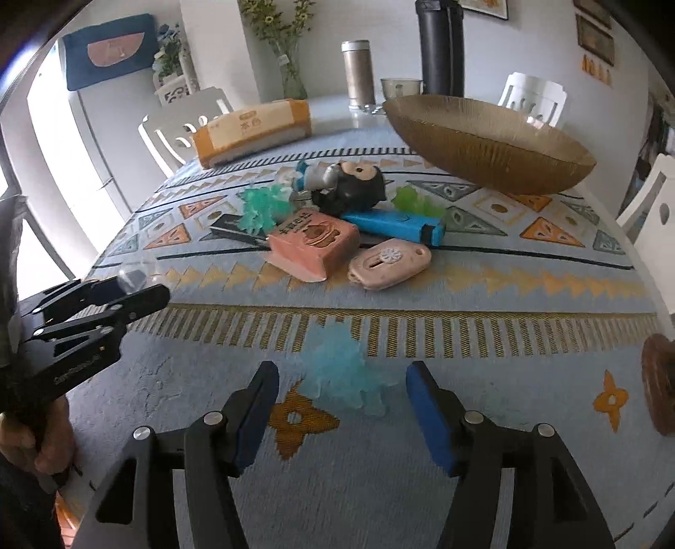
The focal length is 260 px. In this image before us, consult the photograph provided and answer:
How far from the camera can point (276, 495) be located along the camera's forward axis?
3.68 inches

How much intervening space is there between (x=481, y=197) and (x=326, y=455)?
0.253 m

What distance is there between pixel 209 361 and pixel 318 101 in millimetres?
862

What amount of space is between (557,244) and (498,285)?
0.098m

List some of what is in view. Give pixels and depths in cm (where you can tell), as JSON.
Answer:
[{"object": "black-headed figurine", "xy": [349, 186], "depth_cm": 16.8}, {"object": "gold-brown bowl", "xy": [490, 143], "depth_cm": 14.4}, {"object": "pink oval case", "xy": [388, 262], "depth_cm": 15.8}, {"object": "pink box", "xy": [312, 248], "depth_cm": 16.3}, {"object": "blue case", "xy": [394, 226], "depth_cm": 17.1}, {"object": "brown coaster", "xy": [660, 388]}]

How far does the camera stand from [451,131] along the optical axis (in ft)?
0.513

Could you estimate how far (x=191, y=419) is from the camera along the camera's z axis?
0.120 meters

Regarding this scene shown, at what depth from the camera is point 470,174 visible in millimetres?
196

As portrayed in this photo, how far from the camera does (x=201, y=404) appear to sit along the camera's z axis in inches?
4.95

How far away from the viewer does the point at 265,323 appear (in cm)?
15.5

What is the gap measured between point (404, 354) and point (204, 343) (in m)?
0.123

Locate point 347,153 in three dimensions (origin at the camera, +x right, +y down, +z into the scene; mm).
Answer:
(10, -196, 308)

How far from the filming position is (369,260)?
163 millimetres

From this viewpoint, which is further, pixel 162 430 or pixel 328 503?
pixel 162 430

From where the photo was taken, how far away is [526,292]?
144 mm

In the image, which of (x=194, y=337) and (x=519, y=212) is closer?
(x=194, y=337)

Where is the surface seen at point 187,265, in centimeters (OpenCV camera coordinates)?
(-13.7, -3.1, 20.4)

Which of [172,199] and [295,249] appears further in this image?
[172,199]
